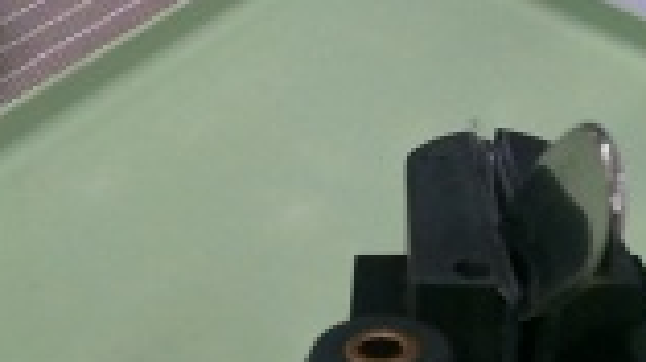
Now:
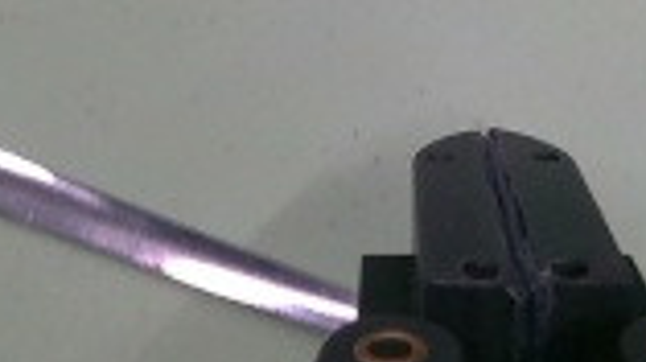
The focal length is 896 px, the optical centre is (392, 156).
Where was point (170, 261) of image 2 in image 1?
out of view
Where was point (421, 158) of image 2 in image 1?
on the gripper
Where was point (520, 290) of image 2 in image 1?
on the gripper
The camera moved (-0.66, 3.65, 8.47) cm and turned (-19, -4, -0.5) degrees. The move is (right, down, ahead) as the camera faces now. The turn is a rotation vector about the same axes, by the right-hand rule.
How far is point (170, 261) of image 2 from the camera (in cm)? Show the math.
In image 1: out of view, so can't triangulate
Estimated depth ≈ 11.5 cm
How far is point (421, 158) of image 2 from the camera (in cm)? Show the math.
In image 1: it moves with the camera, so can't triangulate
Estimated depth ≈ 11.0 cm
